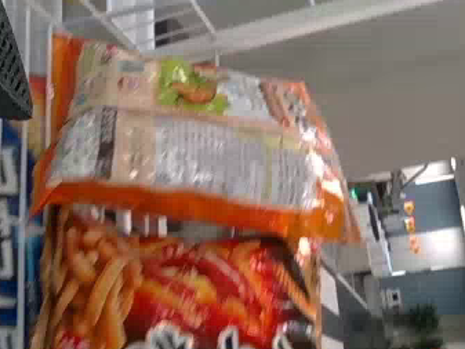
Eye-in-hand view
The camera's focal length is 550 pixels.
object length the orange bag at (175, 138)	8.2 in
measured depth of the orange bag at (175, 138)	14.2 in
